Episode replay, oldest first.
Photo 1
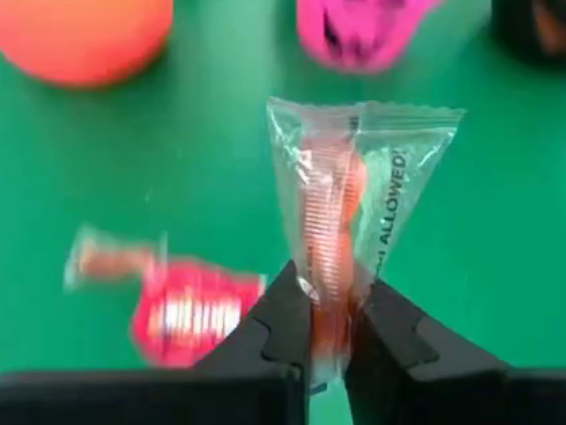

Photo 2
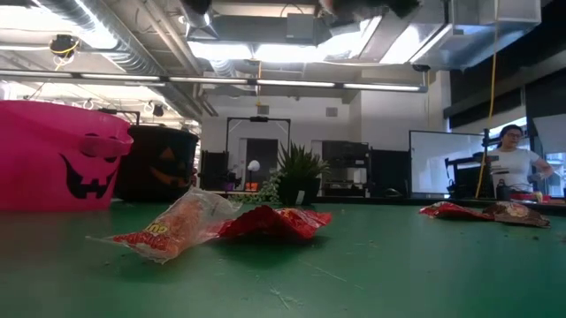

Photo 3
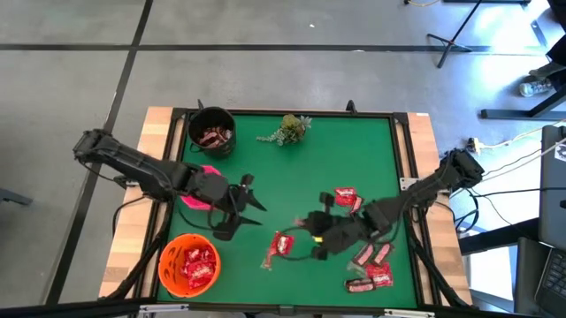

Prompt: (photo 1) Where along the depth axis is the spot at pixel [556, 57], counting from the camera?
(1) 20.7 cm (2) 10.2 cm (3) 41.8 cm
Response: (3) 41.8 cm

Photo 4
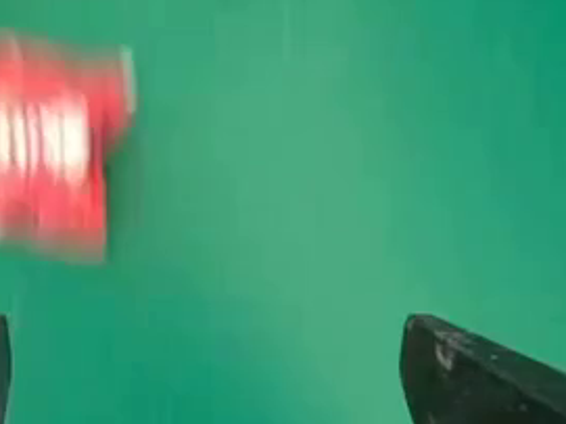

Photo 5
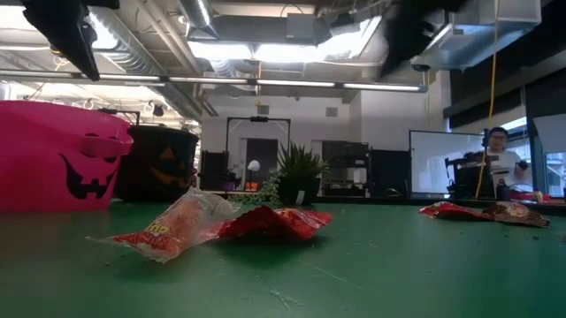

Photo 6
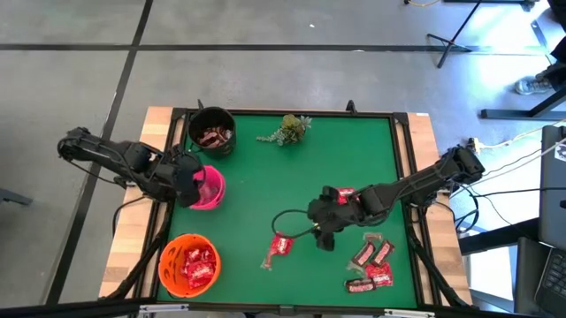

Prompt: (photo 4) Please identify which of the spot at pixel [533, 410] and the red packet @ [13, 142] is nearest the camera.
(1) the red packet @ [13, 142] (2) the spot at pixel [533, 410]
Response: (2) the spot at pixel [533, 410]

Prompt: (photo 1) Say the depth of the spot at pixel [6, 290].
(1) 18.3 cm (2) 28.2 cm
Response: (2) 28.2 cm

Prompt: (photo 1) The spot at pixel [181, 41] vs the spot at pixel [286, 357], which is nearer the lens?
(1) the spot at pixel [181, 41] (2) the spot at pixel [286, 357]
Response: (2) the spot at pixel [286, 357]

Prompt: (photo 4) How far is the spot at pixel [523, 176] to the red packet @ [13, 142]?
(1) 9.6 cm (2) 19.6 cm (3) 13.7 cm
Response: (2) 19.6 cm

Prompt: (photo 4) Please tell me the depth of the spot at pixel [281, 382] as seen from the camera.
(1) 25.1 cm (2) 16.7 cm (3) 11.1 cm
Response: (1) 25.1 cm

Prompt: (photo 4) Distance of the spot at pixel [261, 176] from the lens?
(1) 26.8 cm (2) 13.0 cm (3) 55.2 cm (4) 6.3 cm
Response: (1) 26.8 cm

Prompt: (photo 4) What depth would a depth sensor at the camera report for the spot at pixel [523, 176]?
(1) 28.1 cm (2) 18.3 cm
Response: (1) 28.1 cm

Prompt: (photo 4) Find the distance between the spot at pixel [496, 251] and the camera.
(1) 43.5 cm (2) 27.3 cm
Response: (2) 27.3 cm

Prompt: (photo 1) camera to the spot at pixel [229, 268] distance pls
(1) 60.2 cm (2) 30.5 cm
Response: (2) 30.5 cm

